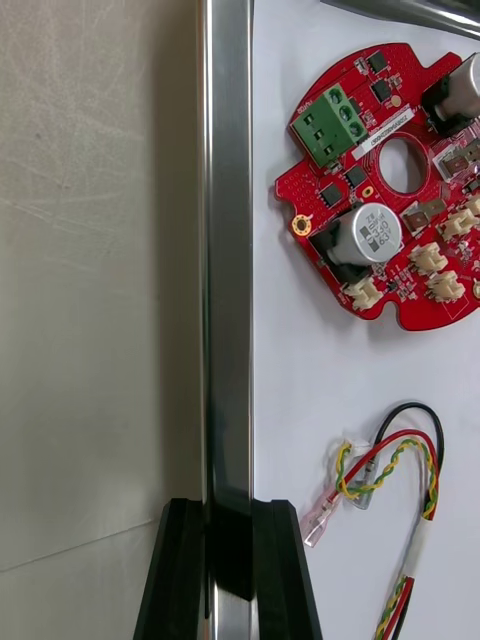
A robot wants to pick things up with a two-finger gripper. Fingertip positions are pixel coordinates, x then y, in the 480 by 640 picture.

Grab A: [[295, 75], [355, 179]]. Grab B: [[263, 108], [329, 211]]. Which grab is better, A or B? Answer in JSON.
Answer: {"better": "A", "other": "misses"}

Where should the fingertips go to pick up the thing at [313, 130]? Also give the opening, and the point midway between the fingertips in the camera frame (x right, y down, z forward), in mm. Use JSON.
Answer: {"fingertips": [[294, 77], [364, 175]], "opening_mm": 38, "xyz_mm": [32, -62, 126]}

